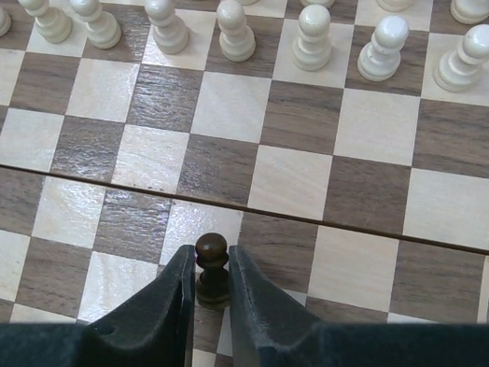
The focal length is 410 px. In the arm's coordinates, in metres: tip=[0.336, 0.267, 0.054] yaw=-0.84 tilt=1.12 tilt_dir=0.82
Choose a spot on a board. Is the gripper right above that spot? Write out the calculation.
Board: pixel (396, 158)
Where the gripper would land: (211, 253)
Offset right in the picture ≈ 0.072 m
Offset up in the picture ≈ 0.037 m
Picture right, in the arm's axes = (cos(yaw), sin(yaw)) = (cos(-0.84), sin(-0.84)) = (0.667, -0.745)
Picture up, in the arm's axes = (-sin(yaw), cos(yaw)) = (0.745, 0.667)
Move = offset right × picture right + offset up × picture up = 0.072 × (0.667, -0.745) + 0.037 × (0.745, 0.667) = (0.076, -0.029) m
Target = tip + move = (0.336, 0.267) + (0.076, -0.029) = (0.412, 0.238) m
Distance to move = √(0.076² + (-0.029)²) = 0.081 m
Lined up (within 0.02 m)? 0.081 ≥ 0.02, so no
